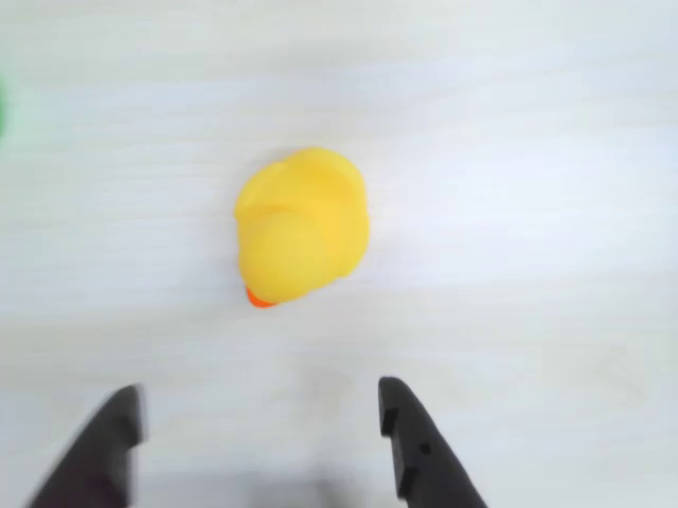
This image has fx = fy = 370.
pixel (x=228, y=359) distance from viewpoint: 18.7 cm
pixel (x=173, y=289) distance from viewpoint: 18.9 cm
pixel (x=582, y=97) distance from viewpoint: 18.8 cm
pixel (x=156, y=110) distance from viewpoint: 19.1 cm
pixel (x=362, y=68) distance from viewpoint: 19.1 cm
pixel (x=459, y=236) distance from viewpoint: 18.6 cm
